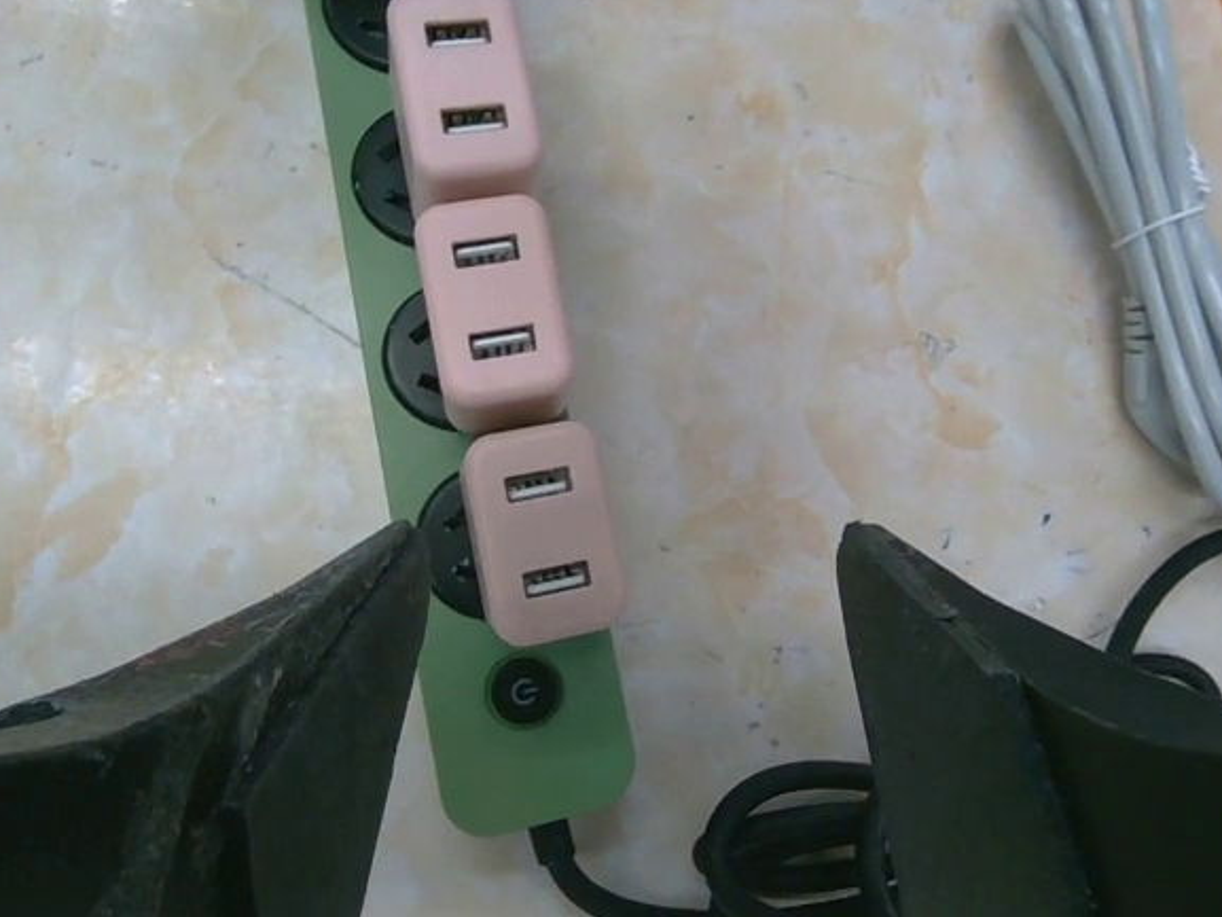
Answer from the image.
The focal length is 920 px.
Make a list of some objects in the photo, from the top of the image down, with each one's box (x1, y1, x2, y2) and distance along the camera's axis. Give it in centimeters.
- pink USB charger: [415, 195, 574, 434]; 17.3 cm
- pink USB charger: [460, 421, 627, 646]; 16.9 cm

